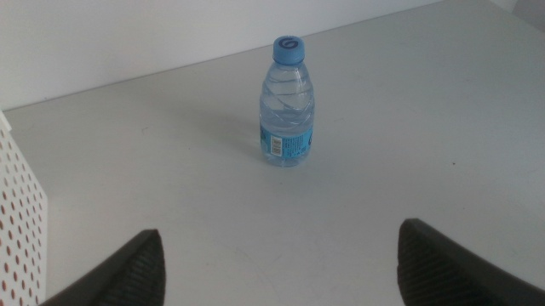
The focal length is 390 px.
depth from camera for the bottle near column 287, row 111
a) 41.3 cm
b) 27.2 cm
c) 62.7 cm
a
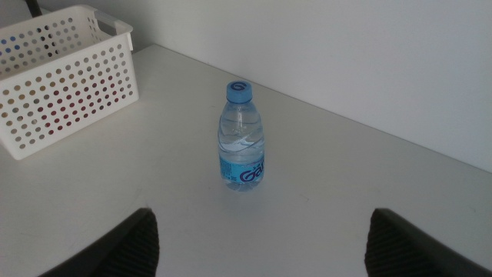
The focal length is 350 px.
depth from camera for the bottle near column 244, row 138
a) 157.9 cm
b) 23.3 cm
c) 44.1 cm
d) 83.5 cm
c
